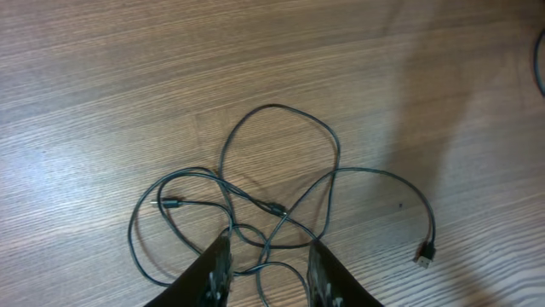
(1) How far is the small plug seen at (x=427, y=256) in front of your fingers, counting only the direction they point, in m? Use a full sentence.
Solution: Projected onto the approach axis, the distance from the fingertips to the small plug seen at (x=427, y=256) comes to 0.195 m.
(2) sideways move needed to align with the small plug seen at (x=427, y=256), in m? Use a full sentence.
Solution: The left/right displacement of the small plug seen at (x=427, y=256) relative to the tool tip is 0.203 m to the right.
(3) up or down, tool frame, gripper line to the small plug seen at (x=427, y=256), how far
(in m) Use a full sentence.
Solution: The up/down move of the end effector in its own frame that lines it up with the small plug seen at (x=427, y=256) is 0.207 m down.
